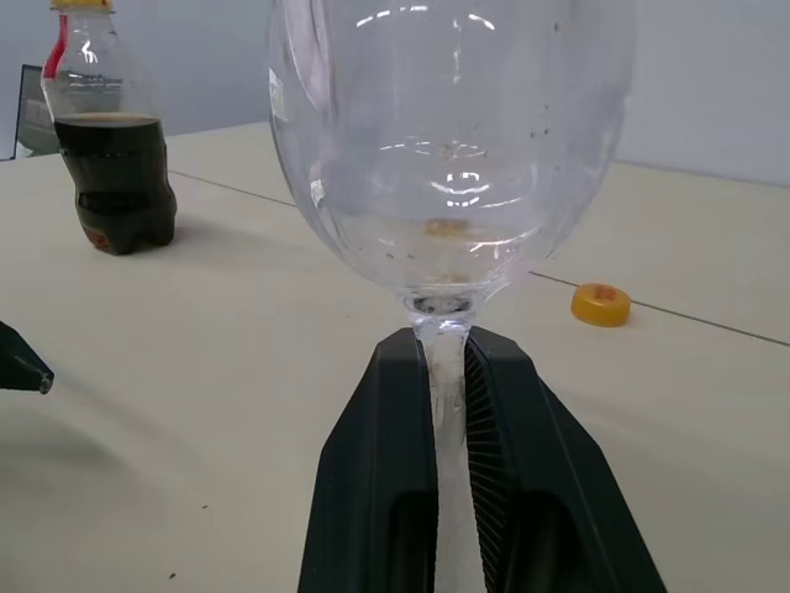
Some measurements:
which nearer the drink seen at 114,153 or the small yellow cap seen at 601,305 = small yellow cap
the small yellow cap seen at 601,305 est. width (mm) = 29
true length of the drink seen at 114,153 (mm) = 84
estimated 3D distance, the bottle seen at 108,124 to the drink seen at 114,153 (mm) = 17
